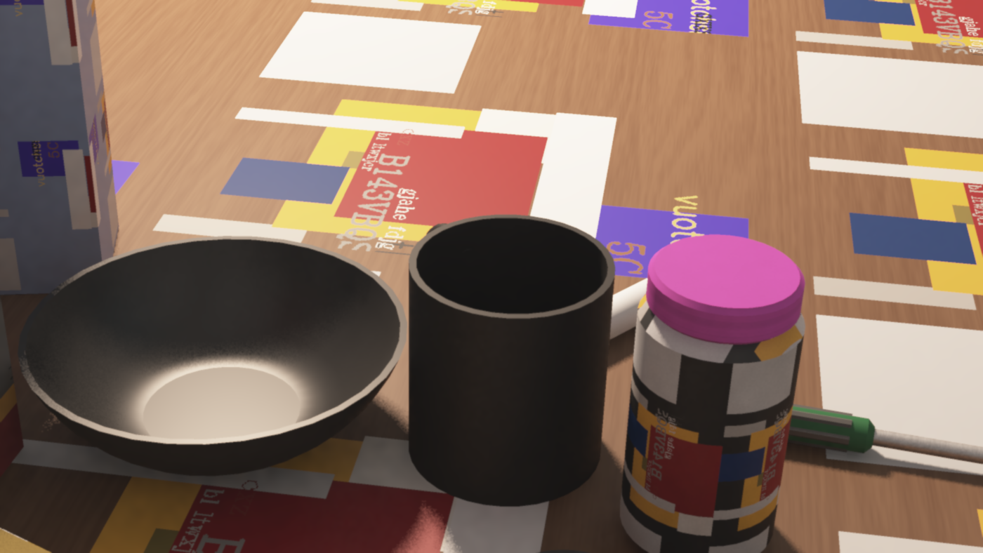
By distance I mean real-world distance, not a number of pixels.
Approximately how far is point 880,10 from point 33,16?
2.167 ft

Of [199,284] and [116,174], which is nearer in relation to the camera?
[199,284]

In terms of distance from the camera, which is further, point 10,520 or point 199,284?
point 199,284

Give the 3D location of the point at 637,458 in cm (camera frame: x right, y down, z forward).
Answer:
(5.5, 6.9, 58.1)

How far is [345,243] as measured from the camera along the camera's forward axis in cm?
80.4

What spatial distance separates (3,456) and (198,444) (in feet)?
0.34

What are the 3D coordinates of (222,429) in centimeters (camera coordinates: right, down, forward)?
(-11.4, 6.5, 65.6)

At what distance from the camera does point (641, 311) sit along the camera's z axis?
56.4 centimetres

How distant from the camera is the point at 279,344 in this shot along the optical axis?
70.4 centimetres

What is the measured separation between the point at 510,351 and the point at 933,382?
9.18 inches

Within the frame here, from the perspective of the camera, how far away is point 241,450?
1.922 feet

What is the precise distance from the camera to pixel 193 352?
701mm

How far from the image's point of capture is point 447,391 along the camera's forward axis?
1.982 feet

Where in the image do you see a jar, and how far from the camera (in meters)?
[711,396], 0.546 meters

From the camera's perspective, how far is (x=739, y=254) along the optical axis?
564mm

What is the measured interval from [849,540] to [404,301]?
0.25 m

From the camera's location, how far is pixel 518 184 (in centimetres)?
86.9

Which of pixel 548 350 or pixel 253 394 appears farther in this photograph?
pixel 253 394
